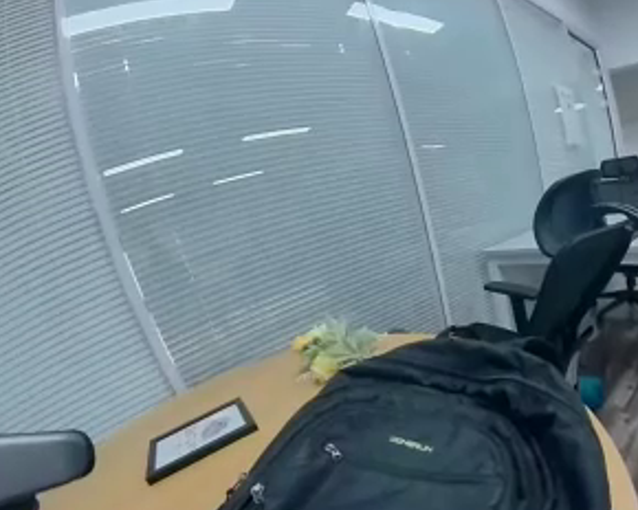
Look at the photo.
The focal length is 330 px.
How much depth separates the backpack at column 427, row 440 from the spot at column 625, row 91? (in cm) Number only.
233.4
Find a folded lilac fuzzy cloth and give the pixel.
Not visible.
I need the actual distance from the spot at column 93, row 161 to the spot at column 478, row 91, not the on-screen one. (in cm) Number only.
169.3
